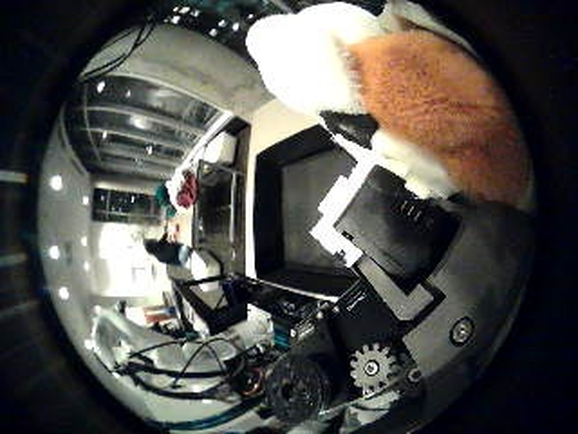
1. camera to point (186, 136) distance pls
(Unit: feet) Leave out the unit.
9.2
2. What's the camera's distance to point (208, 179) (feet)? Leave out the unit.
8.3
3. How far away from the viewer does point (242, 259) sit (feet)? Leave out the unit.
5.5
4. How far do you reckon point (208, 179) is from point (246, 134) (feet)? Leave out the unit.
4.2
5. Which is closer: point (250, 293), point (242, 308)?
point (242, 308)
